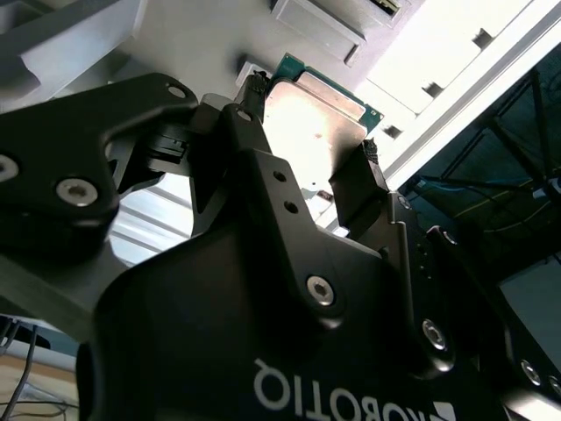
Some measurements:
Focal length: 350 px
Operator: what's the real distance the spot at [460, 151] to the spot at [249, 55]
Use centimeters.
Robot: 119.1
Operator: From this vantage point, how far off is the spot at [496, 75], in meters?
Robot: 0.234
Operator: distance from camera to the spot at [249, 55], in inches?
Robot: 9.0
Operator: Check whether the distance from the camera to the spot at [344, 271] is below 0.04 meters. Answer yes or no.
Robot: No.
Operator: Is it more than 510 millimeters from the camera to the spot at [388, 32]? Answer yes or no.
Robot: No.
